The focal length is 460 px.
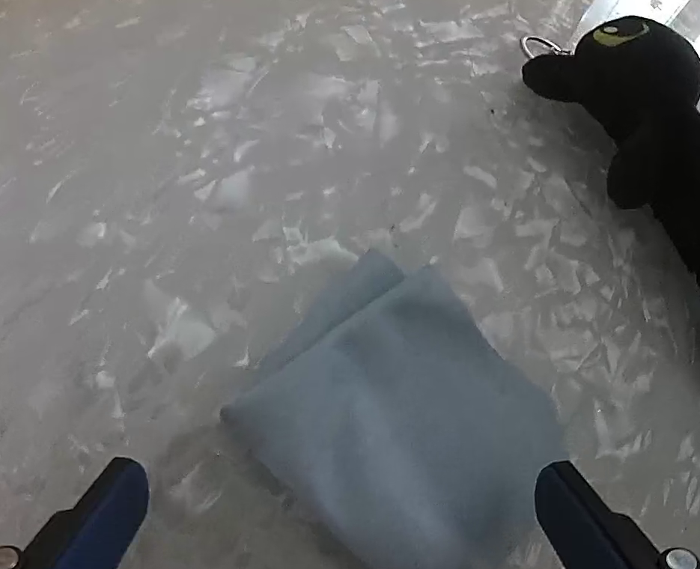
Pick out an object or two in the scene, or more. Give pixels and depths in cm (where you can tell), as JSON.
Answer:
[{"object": "black plush toy", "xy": [683, 155]}, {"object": "folded pale blue cloth", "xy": [391, 424]}, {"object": "glossy table", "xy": [32, 200], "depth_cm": 12.2}]

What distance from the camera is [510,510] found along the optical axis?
112 mm

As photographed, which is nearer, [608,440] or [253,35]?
[608,440]

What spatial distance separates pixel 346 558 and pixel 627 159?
17.0cm

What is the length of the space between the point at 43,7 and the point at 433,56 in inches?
7.30

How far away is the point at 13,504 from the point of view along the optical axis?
0.294ft

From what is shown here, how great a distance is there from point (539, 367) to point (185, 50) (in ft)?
0.560

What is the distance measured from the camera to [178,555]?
0.311 ft

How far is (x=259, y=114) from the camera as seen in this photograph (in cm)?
14.8

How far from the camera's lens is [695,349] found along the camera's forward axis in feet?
0.492

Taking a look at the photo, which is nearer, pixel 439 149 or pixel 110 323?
pixel 110 323

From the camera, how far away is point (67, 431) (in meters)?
0.100

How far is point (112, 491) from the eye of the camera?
0.260ft

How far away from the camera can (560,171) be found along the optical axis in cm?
16.6

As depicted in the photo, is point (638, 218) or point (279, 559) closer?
point (279, 559)

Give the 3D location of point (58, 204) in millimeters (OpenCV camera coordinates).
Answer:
(-92, -28, 123)

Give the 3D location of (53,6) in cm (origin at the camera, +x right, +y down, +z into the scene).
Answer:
(-13.8, -13.8, 15.5)
